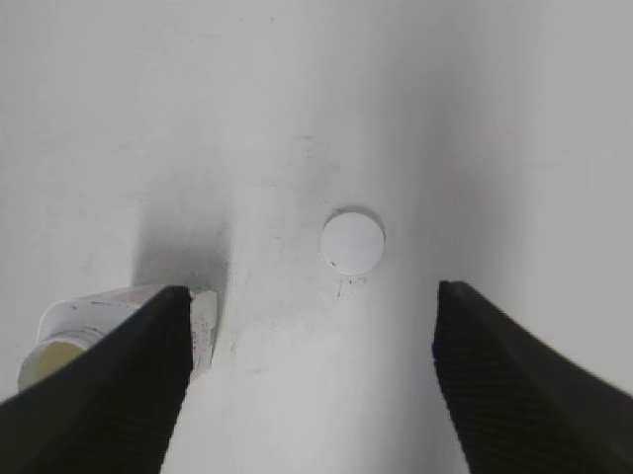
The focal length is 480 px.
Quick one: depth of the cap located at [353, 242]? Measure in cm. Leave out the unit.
29.7

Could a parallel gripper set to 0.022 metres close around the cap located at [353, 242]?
No.

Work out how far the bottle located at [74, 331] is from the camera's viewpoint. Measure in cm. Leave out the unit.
20.3

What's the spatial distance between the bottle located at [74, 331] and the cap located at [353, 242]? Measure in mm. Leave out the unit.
158

